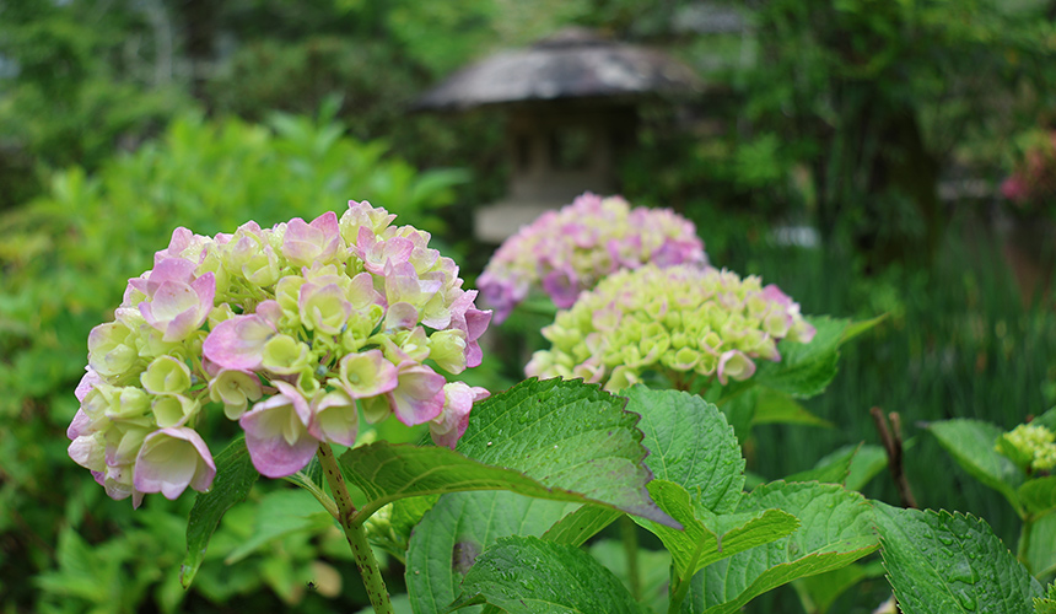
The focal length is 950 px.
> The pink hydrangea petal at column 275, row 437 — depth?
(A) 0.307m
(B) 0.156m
A
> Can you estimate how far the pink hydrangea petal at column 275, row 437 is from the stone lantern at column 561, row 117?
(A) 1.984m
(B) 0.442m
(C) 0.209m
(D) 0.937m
A
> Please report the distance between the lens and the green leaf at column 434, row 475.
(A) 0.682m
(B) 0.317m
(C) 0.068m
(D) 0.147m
B
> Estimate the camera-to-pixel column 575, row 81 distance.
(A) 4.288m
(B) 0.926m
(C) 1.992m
C
